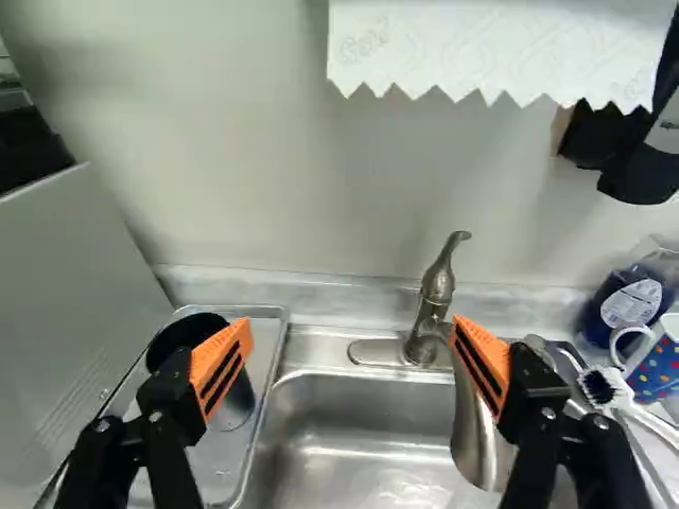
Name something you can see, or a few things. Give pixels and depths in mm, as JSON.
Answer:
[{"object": "tray", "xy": [218, 467], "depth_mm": 320}]

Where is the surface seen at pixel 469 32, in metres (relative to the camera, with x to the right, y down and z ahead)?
(0.069, -0.133, 0.141)

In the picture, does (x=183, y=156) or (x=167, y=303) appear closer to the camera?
(x=183, y=156)

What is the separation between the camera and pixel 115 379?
1.227ft

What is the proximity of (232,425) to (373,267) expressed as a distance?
336 mm

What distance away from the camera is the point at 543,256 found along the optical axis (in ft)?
1.469

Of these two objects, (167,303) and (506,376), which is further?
(167,303)

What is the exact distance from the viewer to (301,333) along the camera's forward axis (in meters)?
0.499

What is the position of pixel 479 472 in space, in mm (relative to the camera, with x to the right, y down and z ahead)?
(100, 161, 191)

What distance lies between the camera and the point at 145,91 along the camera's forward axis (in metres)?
0.333

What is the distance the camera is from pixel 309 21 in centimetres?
28.1

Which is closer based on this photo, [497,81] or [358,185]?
[497,81]

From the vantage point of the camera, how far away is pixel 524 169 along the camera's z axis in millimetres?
362

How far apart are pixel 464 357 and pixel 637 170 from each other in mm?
304

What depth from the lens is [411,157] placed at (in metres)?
0.362

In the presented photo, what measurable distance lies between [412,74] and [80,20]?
0.437 meters

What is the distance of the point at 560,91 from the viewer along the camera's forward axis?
147 millimetres

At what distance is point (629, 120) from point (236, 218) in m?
0.536
